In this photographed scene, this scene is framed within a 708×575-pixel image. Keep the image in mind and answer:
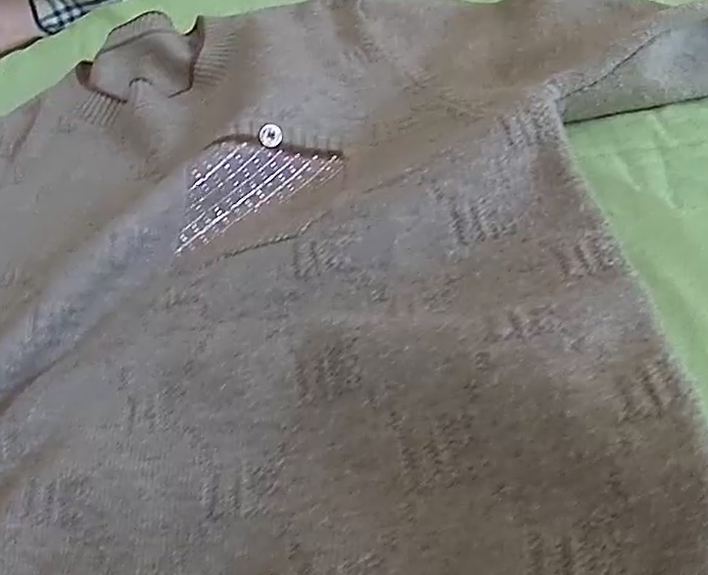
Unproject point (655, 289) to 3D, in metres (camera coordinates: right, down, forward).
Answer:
(0.104, -0.004, 0.198)

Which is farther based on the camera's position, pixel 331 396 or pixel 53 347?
pixel 53 347

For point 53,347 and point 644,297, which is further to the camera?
point 53,347

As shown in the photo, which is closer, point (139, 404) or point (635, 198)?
point (139, 404)

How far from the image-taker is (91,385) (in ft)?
0.721

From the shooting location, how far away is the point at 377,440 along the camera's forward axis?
0.600 ft

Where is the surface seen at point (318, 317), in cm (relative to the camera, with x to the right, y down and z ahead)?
(-1.3, 1.0, 22.0)

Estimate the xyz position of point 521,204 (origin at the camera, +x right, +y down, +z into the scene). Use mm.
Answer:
(66, -34, 241)

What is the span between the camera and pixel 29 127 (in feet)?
1.364

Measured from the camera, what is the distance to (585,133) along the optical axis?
0.280m

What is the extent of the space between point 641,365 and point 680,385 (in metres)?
0.014

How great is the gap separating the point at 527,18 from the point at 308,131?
0.156 meters

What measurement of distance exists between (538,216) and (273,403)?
4.86 inches

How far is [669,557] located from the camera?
118mm

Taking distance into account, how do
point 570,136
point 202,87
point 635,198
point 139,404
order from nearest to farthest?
1. point 139,404
2. point 635,198
3. point 570,136
4. point 202,87

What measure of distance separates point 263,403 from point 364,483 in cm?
4.8

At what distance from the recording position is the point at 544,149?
0.814ft

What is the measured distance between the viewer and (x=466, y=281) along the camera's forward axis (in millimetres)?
228

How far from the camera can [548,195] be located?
23.9 cm

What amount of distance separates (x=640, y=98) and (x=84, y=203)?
305 mm

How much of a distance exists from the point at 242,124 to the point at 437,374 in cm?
18.2

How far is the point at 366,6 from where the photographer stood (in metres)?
0.393

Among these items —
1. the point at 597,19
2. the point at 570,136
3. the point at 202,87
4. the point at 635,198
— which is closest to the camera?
the point at 635,198
